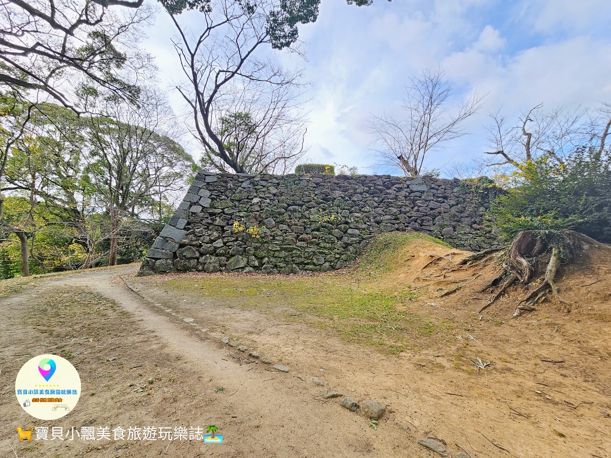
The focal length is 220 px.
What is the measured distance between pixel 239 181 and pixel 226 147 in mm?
5013

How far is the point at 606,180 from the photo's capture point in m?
3.57

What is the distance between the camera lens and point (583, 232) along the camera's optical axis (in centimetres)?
363

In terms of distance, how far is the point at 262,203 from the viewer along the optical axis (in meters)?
9.07

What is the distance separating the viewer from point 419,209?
9.92m

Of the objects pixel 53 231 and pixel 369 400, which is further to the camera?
pixel 53 231

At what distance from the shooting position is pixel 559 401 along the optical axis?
161cm

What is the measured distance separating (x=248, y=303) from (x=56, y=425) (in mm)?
2986

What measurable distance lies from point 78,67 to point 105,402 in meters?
7.48

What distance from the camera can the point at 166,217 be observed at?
14.4 m

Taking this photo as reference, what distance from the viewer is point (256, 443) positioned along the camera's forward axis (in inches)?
49.9

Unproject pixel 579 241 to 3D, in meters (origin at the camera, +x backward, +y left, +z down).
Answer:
(-3.37, -4.29, 0.19)

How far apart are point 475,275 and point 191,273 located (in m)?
8.05

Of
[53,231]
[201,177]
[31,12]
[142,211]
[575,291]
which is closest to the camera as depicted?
[575,291]

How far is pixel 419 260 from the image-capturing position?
630 centimetres

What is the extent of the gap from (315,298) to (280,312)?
1172 millimetres

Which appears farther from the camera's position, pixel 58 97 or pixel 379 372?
pixel 58 97

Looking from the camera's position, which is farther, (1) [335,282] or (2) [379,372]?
(1) [335,282]

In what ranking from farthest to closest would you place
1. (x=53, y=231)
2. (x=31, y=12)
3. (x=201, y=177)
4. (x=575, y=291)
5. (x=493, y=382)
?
(x=53, y=231) > (x=201, y=177) > (x=31, y=12) > (x=575, y=291) > (x=493, y=382)

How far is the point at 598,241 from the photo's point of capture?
3.45m

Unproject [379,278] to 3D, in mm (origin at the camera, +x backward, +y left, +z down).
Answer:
(-6320, -2166, 1449)

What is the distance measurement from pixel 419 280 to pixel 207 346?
464 centimetres

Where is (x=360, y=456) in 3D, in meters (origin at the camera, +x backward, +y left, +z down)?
(-1.21, -0.31, 1.28)
